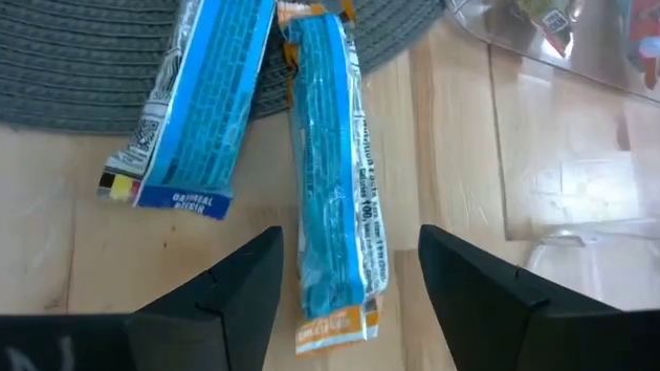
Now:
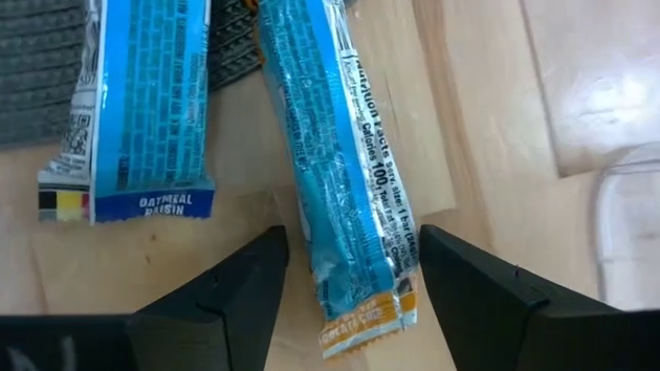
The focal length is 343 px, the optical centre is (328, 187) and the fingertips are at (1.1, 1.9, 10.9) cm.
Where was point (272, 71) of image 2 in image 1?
[298, 115]
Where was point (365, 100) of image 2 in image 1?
[364, 150]
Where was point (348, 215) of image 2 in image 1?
[337, 236]
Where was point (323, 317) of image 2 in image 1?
[302, 316]
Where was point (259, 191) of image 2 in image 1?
[267, 206]
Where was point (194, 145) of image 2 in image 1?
[228, 159]
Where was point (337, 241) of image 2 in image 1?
[326, 254]
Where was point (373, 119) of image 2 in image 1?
[368, 166]
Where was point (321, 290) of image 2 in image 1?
[305, 294]
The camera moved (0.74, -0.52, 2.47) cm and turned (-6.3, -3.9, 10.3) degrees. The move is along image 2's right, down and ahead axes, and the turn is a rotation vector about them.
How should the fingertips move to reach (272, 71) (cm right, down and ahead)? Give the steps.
Match in image 1: (298, 115)
Lens distortion: small
Corrected for the turn = (298, 115) rotated by (6.3, 3.9, -10.3) degrees = (305, 80)
Parallax in x = 305 - 272 = 33 px
Pixels from centre = 305 - 328 = -23 px
Depth = (focal length · move right - pixels from centre · move ahead) / parallax = (343 · 0.74 - (-23) · 2.47) / 33 = (253.82 - (-56.81)) / 33 = 310.63 / 33 = 9.4 cm
Right of the camera = (x - centre x) · depth / focal length = (272 - 328) · 9.4 / 343 = -1.5 cm
Down from the camera = (y - centre y) · depth / focal length = (71 - 187) · 9.4 / 343 = -3.2 cm
Offset = (right, down, depth) - fingertips = (-1.5, -3.2, 9.4) - (1.1, 1.9, 10.9) = (-2.6, -5.1, -1.5) cm
Would closing now pinch that exact spot? no
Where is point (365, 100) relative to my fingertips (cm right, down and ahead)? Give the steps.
Match in image 1: (364, 150)
Lens distortion: small
Corrected for the turn = (364, 150) rotated by (6.3, 3.9, -10.3) degrees = (378, 103)
Parallax in x = 378 - 365 = 13 px
Pixels from centre = 378 - 328 = 50 px
Depth = (focal length · move right - pixels from centre · move ahead) / parallax = (343 · 0.74 - 50 · 2.47) / 13 = (253.82 - 123.5) / 13 = 130.32 / 13 = 10.0 cm
Right of the camera = (x - centre x) · depth / focal length = (365 - 328) · 10.0 / 343 = 1.1 cm
Down from the camera = (y - centre y) · depth / focal length = (100 - 187) · 10.0 / 343 = -2.5 cm
Offset = (right, down, depth) - fingertips = (1.1, -2.5, 10.0) - (1.1, 1.9, 10.9) = (0.0, -4.4, -0.9) cm
Would closing now pinch that exact spot? no
